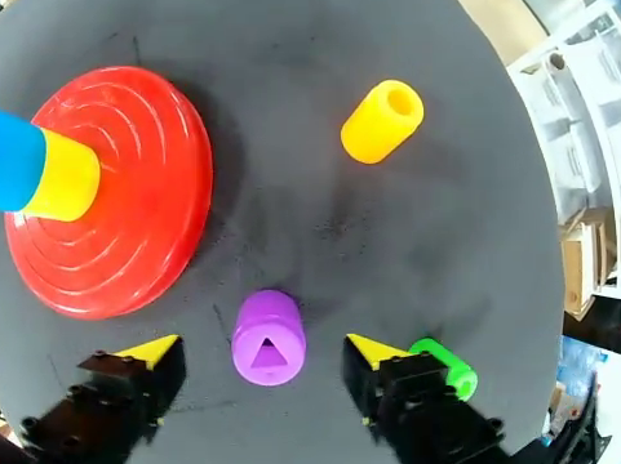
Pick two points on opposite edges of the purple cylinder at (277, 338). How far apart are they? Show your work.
True size ≈ 3.0 cm
Edges: (233, 338), (305, 338)
Size in the image = 305 − 233 = 72 px
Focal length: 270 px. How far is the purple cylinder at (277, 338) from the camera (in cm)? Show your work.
Depth = focal length × true size / size in the image = 270 × 3.0 / 72 = 11.2 cm
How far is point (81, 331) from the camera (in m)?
0.158
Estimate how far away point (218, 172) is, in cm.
15.4
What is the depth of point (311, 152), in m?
0.154
